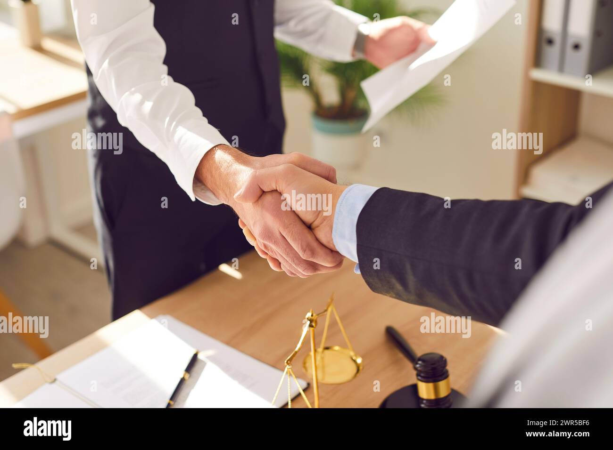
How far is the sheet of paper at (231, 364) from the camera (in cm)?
109.6
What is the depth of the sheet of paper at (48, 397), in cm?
103.4
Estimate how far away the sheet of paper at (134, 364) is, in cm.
109.1
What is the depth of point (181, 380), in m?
1.062
